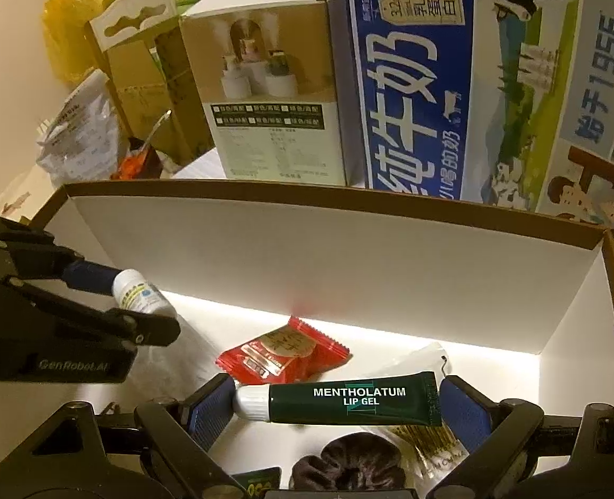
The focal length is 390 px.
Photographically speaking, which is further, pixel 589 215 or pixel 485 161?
pixel 485 161

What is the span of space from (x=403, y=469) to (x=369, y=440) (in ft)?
0.079

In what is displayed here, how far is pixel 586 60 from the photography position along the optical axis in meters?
0.147

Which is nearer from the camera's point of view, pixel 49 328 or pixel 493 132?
pixel 49 328

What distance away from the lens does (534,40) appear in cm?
16.2

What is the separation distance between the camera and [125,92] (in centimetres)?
96.0

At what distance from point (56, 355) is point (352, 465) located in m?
0.144

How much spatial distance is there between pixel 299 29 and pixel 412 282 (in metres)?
0.200

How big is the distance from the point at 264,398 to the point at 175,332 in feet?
0.360

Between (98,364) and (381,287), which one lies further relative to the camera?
(381,287)

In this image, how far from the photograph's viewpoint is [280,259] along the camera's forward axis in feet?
0.760

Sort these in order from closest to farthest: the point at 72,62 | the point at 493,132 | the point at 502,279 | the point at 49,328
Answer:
1. the point at 49,328
2. the point at 502,279
3. the point at 493,132
4. the point at 72,62

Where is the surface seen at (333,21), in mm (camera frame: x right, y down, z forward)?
(16, -168, 256)

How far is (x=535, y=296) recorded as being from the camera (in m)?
0.183

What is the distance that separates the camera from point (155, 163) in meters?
0.966

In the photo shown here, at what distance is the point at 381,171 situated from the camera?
32.2 cm

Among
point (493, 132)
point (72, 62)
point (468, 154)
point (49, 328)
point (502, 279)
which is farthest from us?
point (72, 62)

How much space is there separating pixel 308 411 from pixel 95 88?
1010mm

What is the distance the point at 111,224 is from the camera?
10.38 inches

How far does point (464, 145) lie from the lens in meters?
0.245

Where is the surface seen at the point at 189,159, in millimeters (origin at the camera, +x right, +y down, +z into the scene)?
(-326, -252, 1038)

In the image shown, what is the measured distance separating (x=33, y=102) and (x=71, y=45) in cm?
30.0

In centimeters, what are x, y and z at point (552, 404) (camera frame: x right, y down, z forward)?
(13.6, 8.4, 17.6)
